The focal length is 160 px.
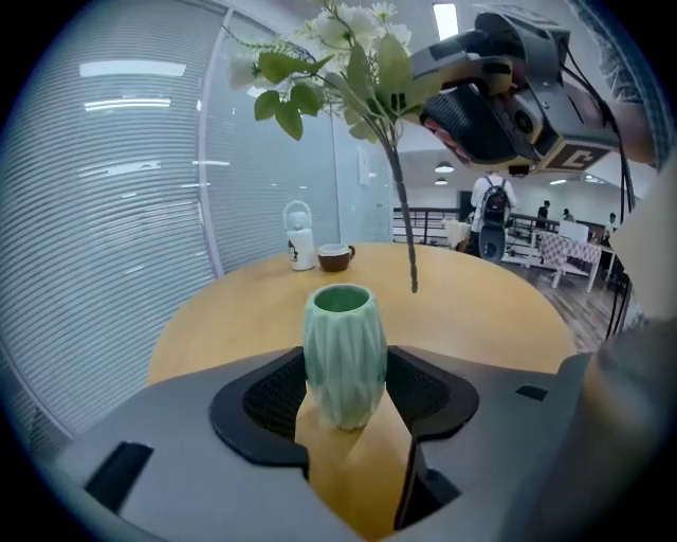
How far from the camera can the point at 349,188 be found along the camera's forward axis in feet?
5.10

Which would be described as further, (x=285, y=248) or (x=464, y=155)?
(x=285, y=248)

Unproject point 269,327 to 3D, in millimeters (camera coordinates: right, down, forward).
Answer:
(-122, 96, 245)

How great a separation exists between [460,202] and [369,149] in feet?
5.08

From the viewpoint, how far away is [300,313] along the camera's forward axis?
0.923 feet

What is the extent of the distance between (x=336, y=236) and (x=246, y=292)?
1171 millimetres

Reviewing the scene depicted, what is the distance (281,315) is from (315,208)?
1.05 metres

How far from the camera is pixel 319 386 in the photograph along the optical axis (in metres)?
0.08

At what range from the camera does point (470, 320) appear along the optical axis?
0.22 m

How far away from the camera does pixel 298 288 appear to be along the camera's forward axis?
383 millimetres

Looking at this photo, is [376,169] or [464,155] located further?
[376,169]

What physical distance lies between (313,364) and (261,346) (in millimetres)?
173

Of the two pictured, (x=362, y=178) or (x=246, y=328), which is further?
(x=362, y=178)

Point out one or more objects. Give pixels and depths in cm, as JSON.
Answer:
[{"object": "green vase", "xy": [343, 355], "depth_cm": 7.1}]

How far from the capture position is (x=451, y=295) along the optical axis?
294 millimetres

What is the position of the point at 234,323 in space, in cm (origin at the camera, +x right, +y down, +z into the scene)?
(-19.9, 9.8, 25.5)

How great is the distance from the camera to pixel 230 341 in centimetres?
21.0

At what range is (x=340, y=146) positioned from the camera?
51.44 inches
